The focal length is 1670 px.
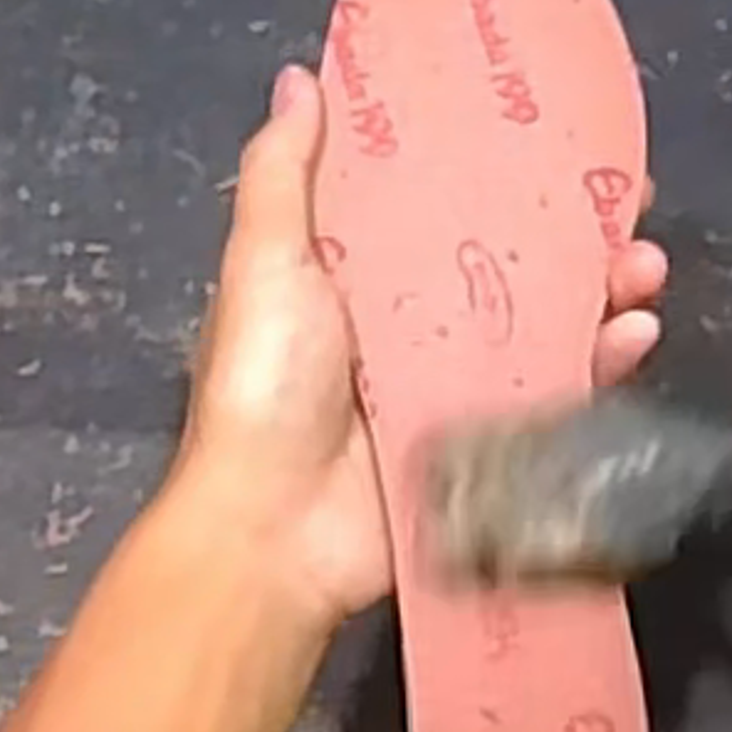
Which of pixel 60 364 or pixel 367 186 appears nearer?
pixel 367 186

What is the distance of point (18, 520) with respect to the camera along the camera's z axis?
21.34 inches

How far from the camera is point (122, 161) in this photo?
60.9 cm

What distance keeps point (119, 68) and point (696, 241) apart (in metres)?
0.22

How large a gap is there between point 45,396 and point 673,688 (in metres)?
0.23

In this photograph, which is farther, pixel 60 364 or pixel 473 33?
pixel 60 364

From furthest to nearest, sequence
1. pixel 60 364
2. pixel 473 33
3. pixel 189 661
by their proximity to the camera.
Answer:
pixel 60 364 → pixel 473 33 → pixel 189 661

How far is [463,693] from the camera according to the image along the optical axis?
401 mm

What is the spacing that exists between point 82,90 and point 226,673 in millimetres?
294

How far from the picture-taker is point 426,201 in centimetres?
41.5

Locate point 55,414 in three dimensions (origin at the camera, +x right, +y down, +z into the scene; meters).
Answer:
(-0.102, 0.016, 0.562)

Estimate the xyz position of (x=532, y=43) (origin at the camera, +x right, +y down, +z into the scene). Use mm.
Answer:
(43, -84, 428)

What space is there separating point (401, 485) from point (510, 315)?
5.0 cm

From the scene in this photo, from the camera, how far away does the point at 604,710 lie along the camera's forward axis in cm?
40.5

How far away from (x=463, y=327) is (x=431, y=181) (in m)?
0.04

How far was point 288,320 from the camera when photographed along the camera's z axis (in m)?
0.39

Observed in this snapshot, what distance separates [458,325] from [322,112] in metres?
0.07

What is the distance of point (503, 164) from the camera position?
16.46 inches

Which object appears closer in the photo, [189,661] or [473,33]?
[189,661]

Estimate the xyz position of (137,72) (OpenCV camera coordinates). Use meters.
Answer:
(-0.083, -0.107, 0.611)

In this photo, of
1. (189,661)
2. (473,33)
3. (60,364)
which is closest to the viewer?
(189,661)

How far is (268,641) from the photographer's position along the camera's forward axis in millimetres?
387

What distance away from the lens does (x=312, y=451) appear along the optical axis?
0.39m
